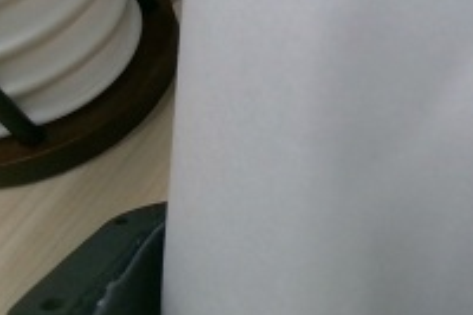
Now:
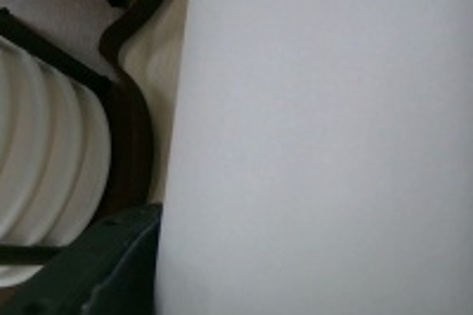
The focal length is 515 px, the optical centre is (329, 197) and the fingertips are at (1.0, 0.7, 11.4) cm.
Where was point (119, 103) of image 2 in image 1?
[158, 26]
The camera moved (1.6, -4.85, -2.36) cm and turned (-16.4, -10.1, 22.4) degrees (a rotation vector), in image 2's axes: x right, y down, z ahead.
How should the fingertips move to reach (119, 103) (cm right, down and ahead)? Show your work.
Same point in image 1: (158, 26)
Lens distortion: small
Without the rotation = (158, 26) rotated by (16.4, 10.1, -22.4) degrees = (153, -69)
Parallax in y = -69 - 103 = -172 px
Pixels from centre = -69 - 197 = -266 px
Depth = (focal length * move down - pixels from centre * move ahead) / parallax = (515 * (-4.85) - (-266) * (-2.36)) / (-172) = (-2497.75 - 627.76) / (-172) = -3125.51 / (-172) = 18.2 cm
Right of the camera = (x - centre x) * depth / focal length = (119 - 329) * 18.2 / 515 = -7.4 cm
Down from the camera = (y - centre y) * depth / focal length = (103 - 197) * 18.2 / 515 = -3.3 cm
From the fingertips = (right, down, depth) - fingertips = (-7.4, -3.3, 18.2) - (1.0, 0.7, 11.4) = (-8.4, -4.0, 6.8) cm
If I closed now, would that point be between the fingertips? no
